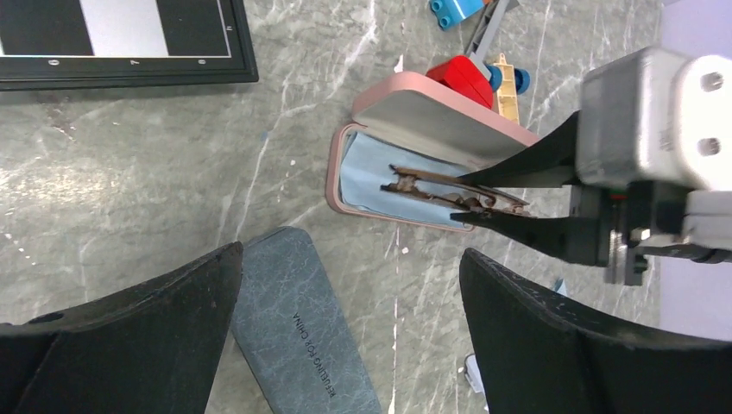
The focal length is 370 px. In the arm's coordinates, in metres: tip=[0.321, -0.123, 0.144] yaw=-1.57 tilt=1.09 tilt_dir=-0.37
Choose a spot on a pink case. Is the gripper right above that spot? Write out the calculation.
Pink case: pixel (410, 111)
Spot straight below the gripper: (265, 247)
Offset right in the picture ≈ 0.094 m
Offset up in the picture ≈ 0.098 m
Picture right, in the arm's axes = (cos(yaw), sin(yaw)) = (cos(-1.57), sin(-1.57)) = (0.001, -1.000)
Picture up, in the arm's axes = (-sin(yaw), cos(yaw)) = (1.000, 0.001)
Move = offset right × picture right + offset up × picture up = 0.094 × (0.001, -1.000) + 0.098 × (1.000, 0.001) = (0.098, -0.094) m
Goal = tip + move = (0.321, -0.123) + (0.098, -0.094) = (0.419, -0.217) m
Distance to move = √(0.098² + (-0.094)²) = 0.136 m
Lined up (within 0.02 m)? 0.136 ≥ 0.02, so no
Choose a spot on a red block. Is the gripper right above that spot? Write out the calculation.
Red block: pixel (456, 73)
Spot straight below the gripper: (265, 247)
Offset right in the picture ≈ 0.164 m
Offset up in the picture ≈ 0.153 m
Picture right, in the arm's axes = (cos(yaw), sin(yaw)) = (cos(-1.57), sin(-1.57)) = (0.001, -1.000)
Picture up, in the arm's axes = (-sin(yaw), cos(yaw)) = (1.000, 0.001)
Move = offset right × picture right + offset up × picture up = 0.164 × (0.001, -1.000) + 0.153 × (1.000, 0.001) = (0.153, -0.164) m
Goal = tip + move = (0.321, -0.123) + (0.153, -0.164) = (0.474, -0.287) m
Distance to move = √(0.153² + (-0.164)²) = 0.224 m
Lined up (within 0.02 m)? 0.224 ≥ 0.02, so no
